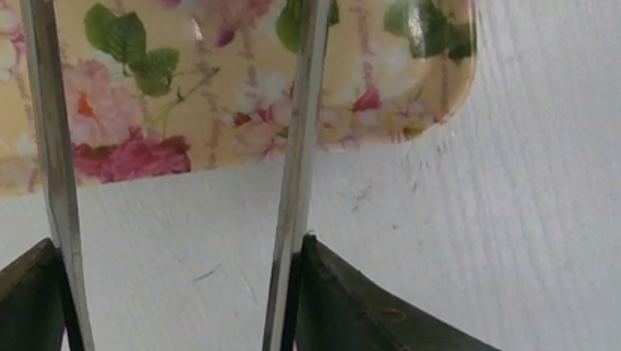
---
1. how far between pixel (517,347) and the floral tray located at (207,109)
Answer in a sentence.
Measured in 3D, the distance from pixel (517,347) to the floral tray located at (207,109) is 139 millimeters.
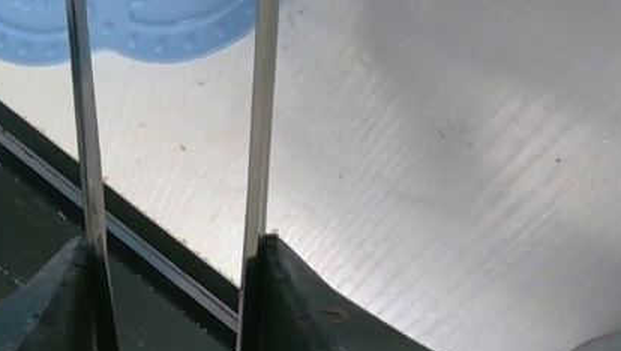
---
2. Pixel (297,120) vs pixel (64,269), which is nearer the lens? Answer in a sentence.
Of pixel (64,269) and pixel (297,120), the one nearer the lens is pixel (64,269).
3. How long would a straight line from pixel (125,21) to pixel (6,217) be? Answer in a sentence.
Taking depth into account, pixel (125,21) and pixel (6,217) are 154 millimeters apart.
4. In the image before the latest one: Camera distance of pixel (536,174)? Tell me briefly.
The image puts pixel (536,174) at a depth of 223 millimeters.
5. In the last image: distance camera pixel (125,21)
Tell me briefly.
Pixel (125,21) sits 219 millimeters from the camera.
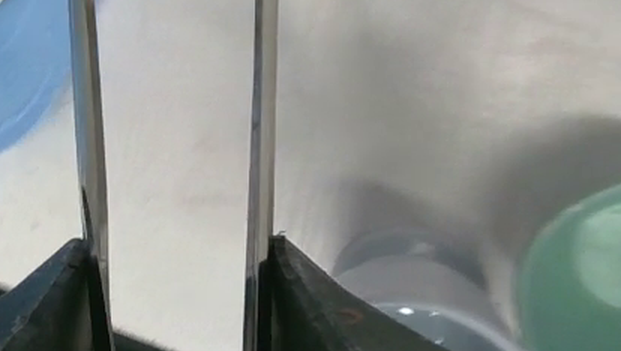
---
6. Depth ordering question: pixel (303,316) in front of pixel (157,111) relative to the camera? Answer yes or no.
Yes.
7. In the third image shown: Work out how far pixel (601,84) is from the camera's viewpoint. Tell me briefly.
In camera coordinates, pixel (601,84) has a depth of 262 millimeters.
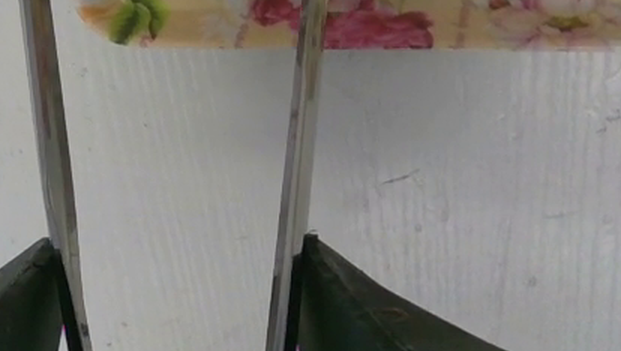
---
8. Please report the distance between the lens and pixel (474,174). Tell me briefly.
Measured from the camera, pixel (474,174) is 229 millimeters away.
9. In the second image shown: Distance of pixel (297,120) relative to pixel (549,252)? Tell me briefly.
The 3D distance between pixel (549,252) and pixel (297,120) comes to 89 millimeters.
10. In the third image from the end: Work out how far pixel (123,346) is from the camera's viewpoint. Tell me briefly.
Pixel (123,346) has a depth from the camera of 318 millimeters.
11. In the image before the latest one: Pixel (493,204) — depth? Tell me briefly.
The distance from the camera to pixel (493,204) is 278 millimeters.
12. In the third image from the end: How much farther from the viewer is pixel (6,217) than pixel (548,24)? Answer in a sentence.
The distance from the camera to pixel (6,217) minus the distance to pixel (548,24) comes out to 126 millimeters.
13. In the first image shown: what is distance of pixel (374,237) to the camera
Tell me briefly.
The camera sees pixel (374,237) at a depth of 235 millimeters.
